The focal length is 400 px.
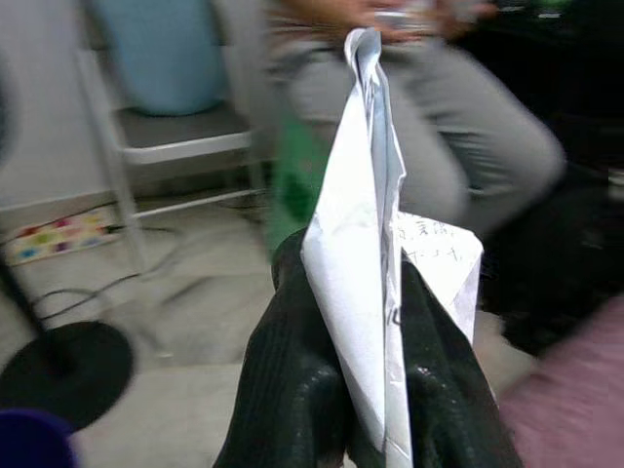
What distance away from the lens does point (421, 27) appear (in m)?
0.691

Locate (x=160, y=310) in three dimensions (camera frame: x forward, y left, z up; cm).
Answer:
(103.2, 39.5, -20.8)

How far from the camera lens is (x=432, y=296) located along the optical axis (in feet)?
0.212

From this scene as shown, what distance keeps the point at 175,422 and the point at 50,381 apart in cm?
29.2

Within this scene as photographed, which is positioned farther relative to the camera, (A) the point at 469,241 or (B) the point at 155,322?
(B) the point at 155,322

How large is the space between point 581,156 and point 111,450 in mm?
1197

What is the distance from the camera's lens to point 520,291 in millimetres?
924

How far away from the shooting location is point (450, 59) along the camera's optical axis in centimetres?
77.6

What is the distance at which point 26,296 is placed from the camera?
752mm

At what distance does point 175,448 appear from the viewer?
0.806 m

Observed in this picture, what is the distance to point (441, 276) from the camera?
0.108m

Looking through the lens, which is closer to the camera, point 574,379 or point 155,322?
point 574,379

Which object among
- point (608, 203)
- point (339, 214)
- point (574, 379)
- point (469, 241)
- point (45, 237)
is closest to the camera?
point (339, 214)

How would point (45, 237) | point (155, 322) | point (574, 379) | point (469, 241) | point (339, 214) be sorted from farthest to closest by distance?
1. point (45, 237)
2. point (155, 322)
3. point (574, 379)
4. point (469, 241)
5. point (339, 214)

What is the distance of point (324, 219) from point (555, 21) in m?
1.102

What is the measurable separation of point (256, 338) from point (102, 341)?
101.9cm

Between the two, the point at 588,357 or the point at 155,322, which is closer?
the point at 588,357

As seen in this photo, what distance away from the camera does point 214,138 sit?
102.1 cm

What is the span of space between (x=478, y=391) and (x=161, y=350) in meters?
1.001

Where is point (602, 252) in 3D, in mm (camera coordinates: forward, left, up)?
(853, -626, -46)

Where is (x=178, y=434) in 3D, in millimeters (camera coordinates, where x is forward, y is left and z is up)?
(821, 276, -423)

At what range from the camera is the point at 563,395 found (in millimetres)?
409

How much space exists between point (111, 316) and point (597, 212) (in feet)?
3.816
